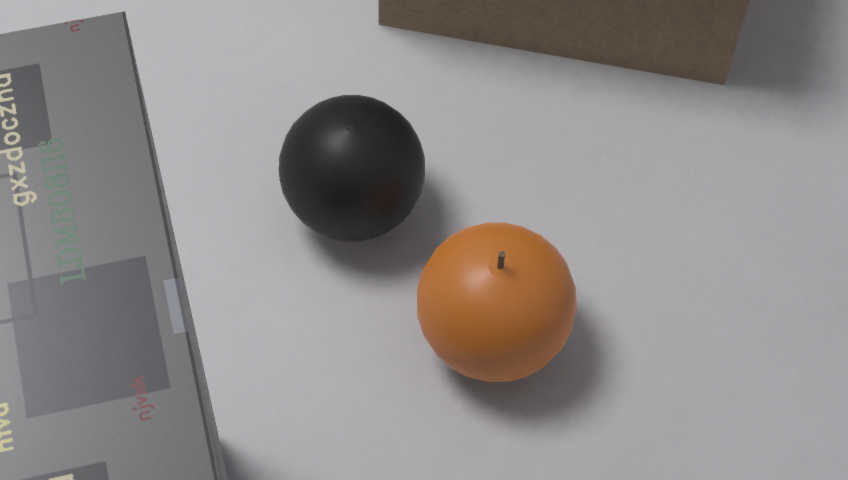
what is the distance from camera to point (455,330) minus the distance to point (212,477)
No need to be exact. 279 mm
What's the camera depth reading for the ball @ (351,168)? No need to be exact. 684 mm
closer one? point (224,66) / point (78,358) point (78,358)
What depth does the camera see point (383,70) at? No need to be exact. 774 mm
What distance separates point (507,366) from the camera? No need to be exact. 666 mm
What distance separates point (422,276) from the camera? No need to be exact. 681 mm
